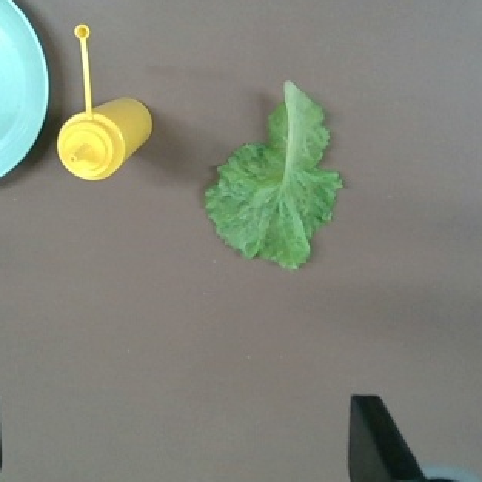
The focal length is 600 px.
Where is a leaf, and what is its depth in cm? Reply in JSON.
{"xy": [271, 197], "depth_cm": 54.2}
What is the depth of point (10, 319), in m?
0.602
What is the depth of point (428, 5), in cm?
51.6
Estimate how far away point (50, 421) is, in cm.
62.7
